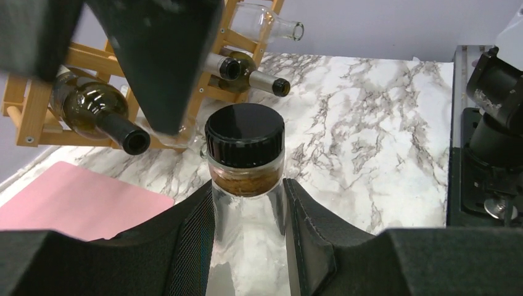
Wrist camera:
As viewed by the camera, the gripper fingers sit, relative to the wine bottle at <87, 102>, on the right.
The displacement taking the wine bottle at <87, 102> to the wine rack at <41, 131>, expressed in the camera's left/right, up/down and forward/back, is 56 mm to the left, 34 mm down and 0 mm forward.
